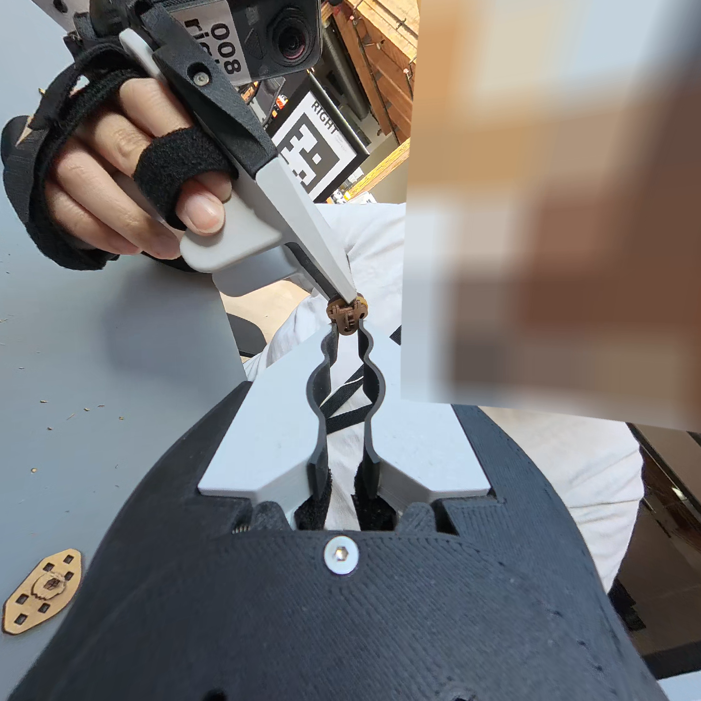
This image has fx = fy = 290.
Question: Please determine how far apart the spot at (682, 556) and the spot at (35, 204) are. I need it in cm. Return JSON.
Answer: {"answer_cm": 650}

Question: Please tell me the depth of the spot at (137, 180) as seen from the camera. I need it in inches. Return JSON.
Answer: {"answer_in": 5}

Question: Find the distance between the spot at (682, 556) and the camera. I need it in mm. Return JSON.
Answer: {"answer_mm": 3882}

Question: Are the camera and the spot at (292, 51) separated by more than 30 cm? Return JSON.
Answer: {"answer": false}

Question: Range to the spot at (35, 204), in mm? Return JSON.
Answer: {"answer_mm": 122}

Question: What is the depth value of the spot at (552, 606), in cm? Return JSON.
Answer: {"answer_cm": 4}

